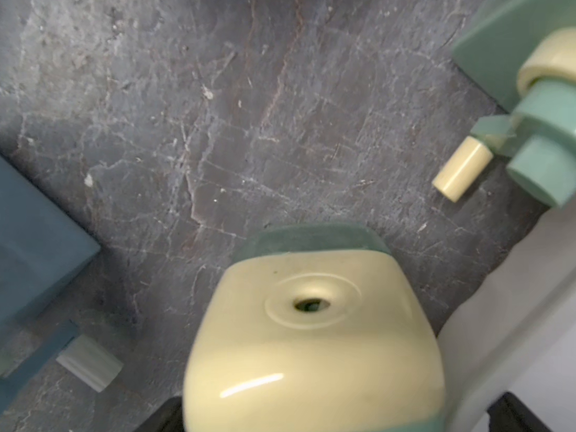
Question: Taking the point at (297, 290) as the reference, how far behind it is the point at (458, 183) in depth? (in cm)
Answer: ~2.5 cm

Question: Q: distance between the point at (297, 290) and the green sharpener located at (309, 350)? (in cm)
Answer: ~2.0 cm

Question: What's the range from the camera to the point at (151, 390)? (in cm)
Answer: ~16.5 cm

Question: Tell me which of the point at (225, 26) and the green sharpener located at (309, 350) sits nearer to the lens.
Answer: the green sharpener located at (309, 350)

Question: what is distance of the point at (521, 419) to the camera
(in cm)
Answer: ~7.6 cm

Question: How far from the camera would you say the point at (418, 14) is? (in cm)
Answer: ~11.8 cm

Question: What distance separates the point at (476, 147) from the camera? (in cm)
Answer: ~11.3 cm

